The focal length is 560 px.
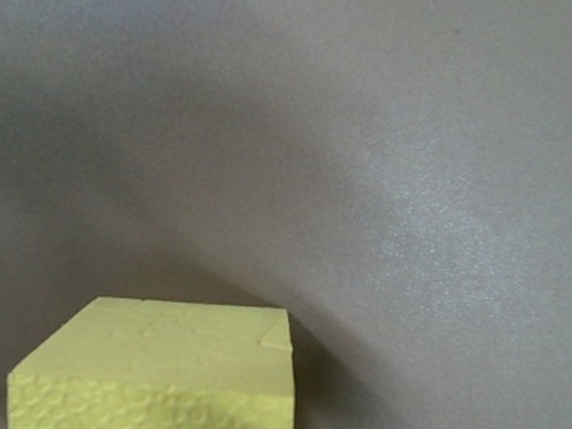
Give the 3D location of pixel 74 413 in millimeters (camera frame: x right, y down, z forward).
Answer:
(-42, 40, 104)

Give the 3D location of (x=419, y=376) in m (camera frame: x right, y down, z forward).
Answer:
(0.041, 0.050, 0.171)

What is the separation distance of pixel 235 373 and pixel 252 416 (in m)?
0.012

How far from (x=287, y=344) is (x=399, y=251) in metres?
0.049

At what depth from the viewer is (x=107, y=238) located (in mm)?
165

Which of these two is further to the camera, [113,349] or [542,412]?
[542,412]

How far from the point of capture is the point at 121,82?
16.1cm

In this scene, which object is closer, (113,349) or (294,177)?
(113,349)

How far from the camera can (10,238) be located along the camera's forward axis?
165 mm

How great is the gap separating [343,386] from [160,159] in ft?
0.291

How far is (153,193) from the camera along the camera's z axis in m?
0.164

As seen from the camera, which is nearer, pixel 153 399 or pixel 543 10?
pixel 153 399

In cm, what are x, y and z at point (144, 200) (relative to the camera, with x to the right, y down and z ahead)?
(-4.2, -0.4, 16.5)

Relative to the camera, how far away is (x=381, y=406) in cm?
17.2

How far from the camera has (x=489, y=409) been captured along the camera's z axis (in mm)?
172

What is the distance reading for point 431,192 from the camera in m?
0.166

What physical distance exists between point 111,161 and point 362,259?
0.080 m

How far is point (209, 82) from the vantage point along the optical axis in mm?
162

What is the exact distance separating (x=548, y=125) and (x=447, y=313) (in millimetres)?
59

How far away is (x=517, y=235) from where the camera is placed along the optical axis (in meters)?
0.168

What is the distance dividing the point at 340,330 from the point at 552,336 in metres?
0.062
